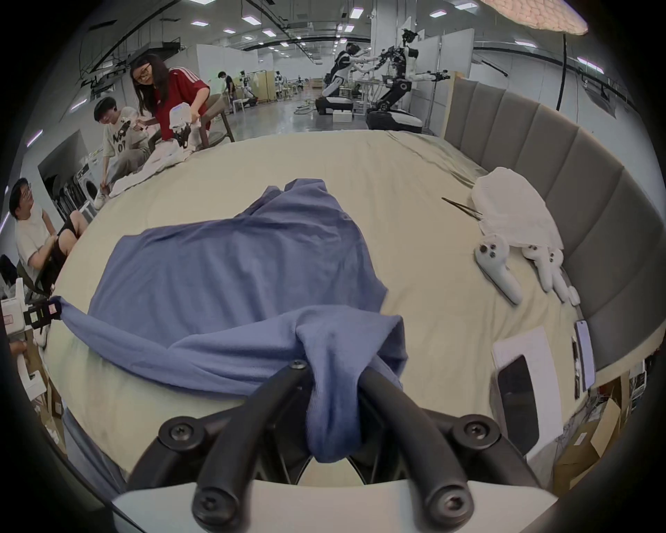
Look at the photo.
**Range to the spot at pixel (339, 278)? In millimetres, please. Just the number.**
278

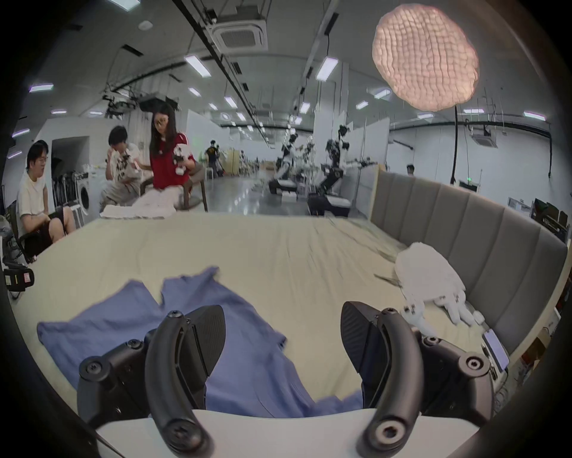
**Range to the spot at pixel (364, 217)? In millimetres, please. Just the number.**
2815

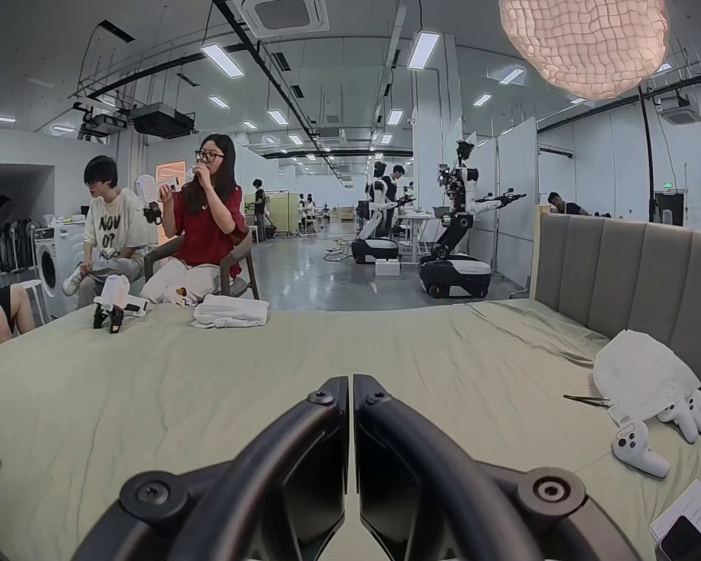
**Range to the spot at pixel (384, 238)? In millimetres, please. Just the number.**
4273

